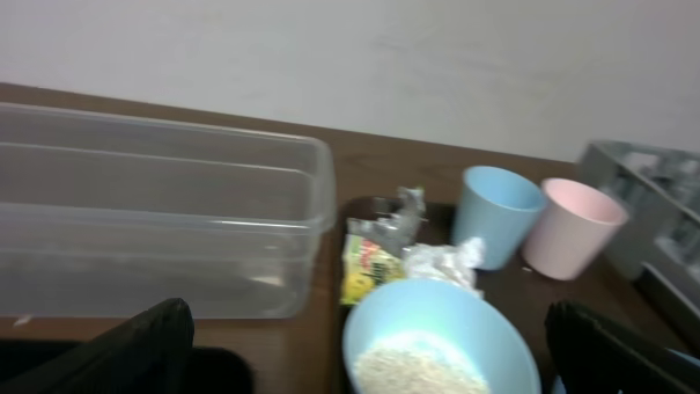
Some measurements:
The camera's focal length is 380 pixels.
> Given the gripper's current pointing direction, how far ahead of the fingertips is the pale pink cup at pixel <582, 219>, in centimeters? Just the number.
21.4
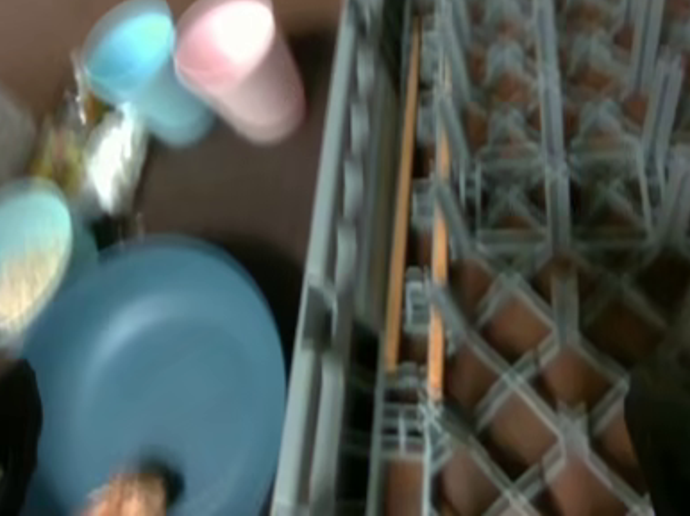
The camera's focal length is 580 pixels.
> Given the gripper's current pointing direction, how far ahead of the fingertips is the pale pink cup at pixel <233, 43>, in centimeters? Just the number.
35.3
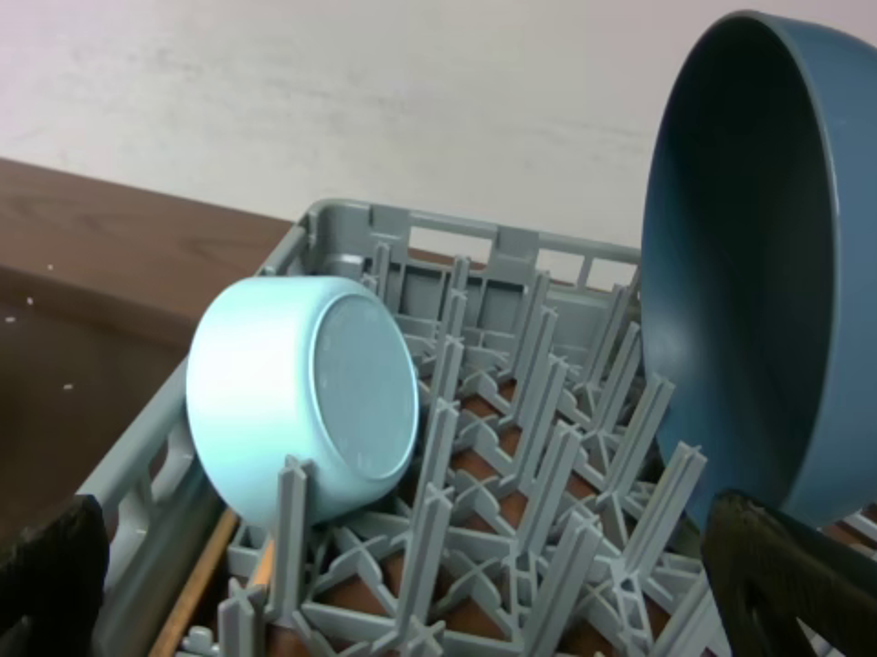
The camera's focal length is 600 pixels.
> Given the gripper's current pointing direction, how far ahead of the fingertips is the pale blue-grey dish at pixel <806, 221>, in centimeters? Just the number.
17.5
